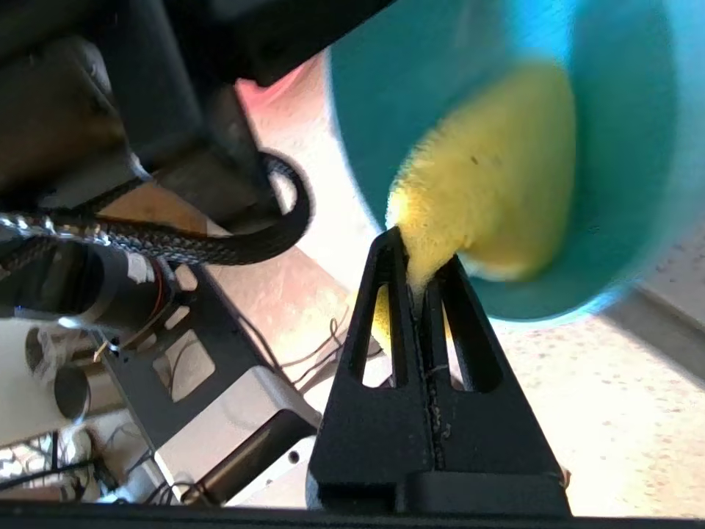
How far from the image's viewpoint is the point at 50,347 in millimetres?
1729

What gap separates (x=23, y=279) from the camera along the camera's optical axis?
15.13 inches

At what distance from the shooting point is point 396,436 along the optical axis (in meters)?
0.076

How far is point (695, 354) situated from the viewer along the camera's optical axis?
1.473ft

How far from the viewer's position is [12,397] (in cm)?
166.9

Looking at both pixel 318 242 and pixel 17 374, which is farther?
pixel 17 374

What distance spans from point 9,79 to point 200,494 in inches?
17.63

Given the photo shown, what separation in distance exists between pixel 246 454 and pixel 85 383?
4.760 ft

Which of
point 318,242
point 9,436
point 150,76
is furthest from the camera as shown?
point 9,436

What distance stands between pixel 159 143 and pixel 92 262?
39.6 cm

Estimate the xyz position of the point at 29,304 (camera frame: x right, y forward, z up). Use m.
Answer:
(-0.266, 0.393, -0.033)

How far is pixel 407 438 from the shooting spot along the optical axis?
0.247 ft

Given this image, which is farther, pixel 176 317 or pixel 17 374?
pixel 17 374

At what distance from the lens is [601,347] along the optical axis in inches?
12.31

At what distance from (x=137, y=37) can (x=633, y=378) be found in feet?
1.084

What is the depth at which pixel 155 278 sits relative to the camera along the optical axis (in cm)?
51.0

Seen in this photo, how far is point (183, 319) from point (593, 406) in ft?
1.344

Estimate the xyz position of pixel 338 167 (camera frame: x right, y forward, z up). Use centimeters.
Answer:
(-1.2, 40.9, 8.4)

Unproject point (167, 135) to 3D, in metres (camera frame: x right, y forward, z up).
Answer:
(-0.042, 0.108, 0.029)

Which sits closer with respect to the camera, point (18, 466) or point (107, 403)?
point (107, 403)

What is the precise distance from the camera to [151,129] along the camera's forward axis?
0.355 feet

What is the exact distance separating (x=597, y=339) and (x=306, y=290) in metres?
1.292

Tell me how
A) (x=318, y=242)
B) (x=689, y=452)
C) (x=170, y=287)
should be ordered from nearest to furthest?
(x=689, y=452), (x=318, y=242), (x=170, y=287)
